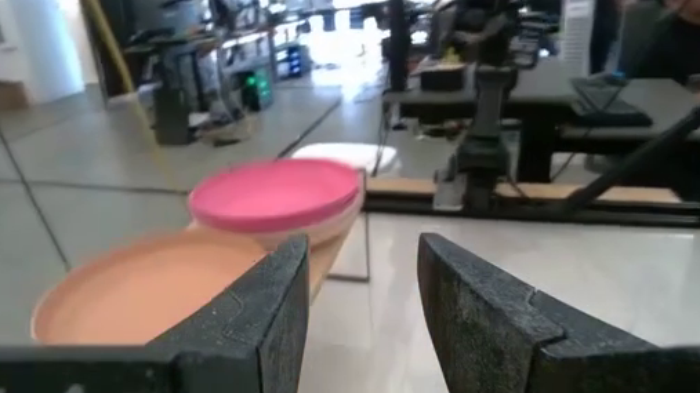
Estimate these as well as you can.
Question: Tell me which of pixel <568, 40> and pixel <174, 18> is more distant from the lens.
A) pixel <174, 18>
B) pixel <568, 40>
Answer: A

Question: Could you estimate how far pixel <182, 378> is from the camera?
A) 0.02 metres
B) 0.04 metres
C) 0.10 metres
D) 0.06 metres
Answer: B

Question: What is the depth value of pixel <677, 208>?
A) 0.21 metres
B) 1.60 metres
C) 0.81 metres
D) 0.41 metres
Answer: C

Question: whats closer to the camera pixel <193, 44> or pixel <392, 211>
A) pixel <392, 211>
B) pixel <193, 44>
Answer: A

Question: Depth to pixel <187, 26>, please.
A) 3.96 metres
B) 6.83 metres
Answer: A

